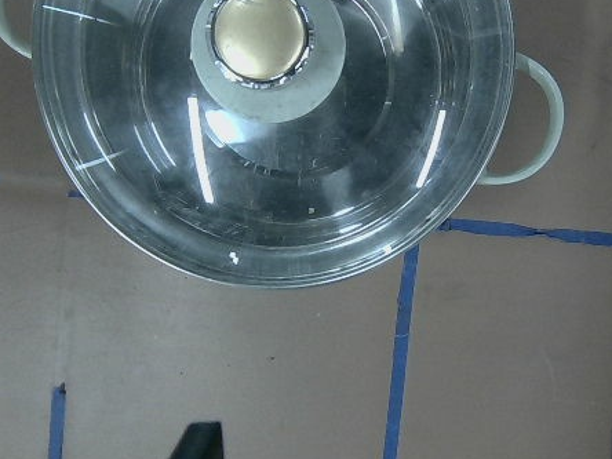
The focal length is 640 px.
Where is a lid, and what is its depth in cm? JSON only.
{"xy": [273, 50], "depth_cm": 26.3}
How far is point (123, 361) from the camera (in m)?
0.468
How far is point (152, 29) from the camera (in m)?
0.374
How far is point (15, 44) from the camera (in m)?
0.337
